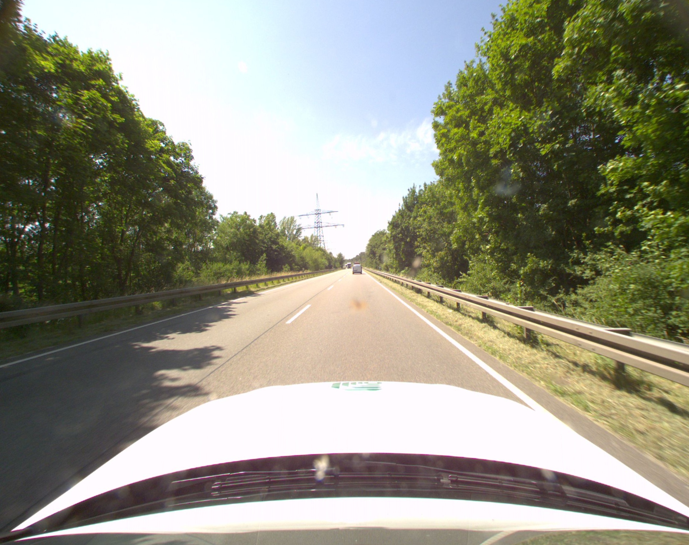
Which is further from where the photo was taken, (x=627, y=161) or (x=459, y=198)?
(x=459, y=198)

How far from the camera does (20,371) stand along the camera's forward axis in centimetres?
485

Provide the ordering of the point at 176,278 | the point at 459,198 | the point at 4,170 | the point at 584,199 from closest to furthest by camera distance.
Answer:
the point at 4,170, the point at 584,199, the point at 459,198, the point at 176,278

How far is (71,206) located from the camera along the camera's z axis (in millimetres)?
10821

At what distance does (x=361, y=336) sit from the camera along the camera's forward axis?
6732 millimetres

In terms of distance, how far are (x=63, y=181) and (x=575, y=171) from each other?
1730cm

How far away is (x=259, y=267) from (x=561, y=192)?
33.7 meters

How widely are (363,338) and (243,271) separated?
27.2 meters

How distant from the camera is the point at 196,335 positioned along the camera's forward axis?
7.18 m

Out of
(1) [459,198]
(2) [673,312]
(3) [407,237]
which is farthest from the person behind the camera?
(3) [407,237]

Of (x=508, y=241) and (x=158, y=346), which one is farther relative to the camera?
(x=508, y=241)

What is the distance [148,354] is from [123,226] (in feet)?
41.8

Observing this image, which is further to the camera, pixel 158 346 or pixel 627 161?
pixel 627 161

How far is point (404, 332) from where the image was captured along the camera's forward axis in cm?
701

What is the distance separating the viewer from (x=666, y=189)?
6.43m

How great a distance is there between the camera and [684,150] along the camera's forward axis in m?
6.08

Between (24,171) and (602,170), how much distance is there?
45.2 feet

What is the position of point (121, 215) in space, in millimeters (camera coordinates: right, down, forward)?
(-11070, -2779, 15640)

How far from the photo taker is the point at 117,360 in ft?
17.5

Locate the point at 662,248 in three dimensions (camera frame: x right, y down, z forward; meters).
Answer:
(6.36, -0.47, 6.05)

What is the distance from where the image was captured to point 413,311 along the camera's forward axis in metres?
10.1

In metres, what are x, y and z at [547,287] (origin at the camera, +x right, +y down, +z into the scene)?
(6.62, 0.49, 9.98)

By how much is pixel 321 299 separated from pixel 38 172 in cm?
984
